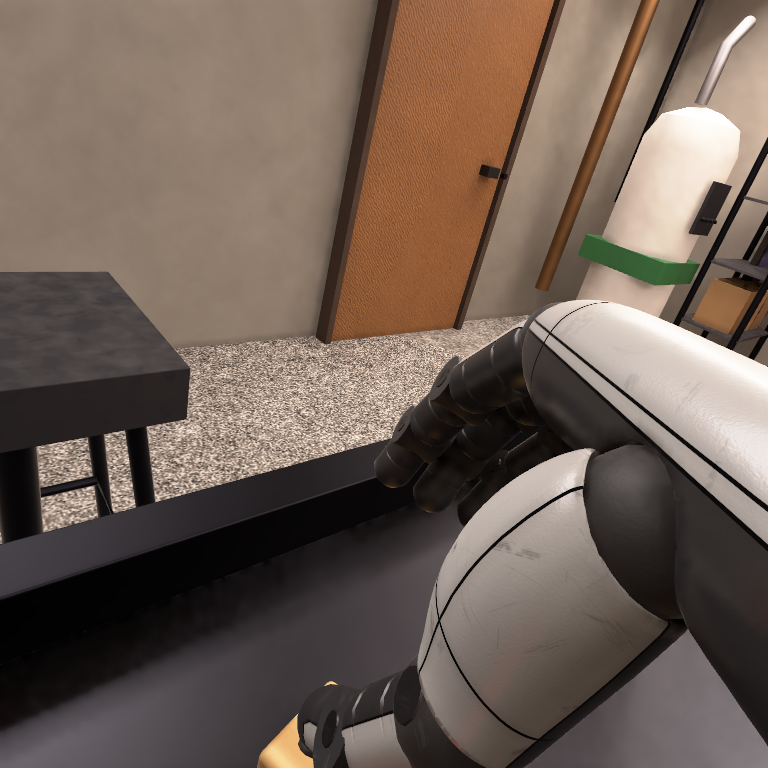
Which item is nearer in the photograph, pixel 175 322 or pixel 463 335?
pixel 175 322

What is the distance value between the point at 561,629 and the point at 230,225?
8.608 feet

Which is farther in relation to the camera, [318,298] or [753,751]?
[318,298]

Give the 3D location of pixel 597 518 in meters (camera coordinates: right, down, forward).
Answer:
(0.038, 0.024, 0.096)

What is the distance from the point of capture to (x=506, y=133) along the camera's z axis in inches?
125.59

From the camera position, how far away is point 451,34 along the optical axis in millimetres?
2625

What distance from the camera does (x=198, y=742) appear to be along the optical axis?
0.281 metres

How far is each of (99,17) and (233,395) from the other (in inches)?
56.50

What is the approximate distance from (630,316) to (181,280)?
258.2cm

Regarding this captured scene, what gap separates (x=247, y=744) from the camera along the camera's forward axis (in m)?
0.285

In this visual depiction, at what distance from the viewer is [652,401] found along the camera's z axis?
4.02 inches

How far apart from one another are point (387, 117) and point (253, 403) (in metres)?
1.524

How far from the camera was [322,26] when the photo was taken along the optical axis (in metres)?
2.312

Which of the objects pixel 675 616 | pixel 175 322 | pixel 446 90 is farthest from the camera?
pixel 446 90

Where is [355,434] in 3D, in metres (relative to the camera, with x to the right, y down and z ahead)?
(-0.123, 0.217, 2.325)

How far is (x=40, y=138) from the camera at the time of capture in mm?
1895

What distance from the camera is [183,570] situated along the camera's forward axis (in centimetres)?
34.4

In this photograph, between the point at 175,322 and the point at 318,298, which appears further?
the point at 318,298

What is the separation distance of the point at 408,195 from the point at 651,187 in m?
1.463

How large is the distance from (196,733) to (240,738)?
0.023 m

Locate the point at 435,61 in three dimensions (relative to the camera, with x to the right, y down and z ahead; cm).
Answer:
(25.2, -157.7, 264.3)

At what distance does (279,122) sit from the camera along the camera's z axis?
7.872 feet

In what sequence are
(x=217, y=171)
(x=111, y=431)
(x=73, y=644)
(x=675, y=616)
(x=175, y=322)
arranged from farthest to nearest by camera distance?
(x=175, y=322)
(x=217, y=171)
(x=111, y=431)
(x=73, y=644)
(x=675, y=616)
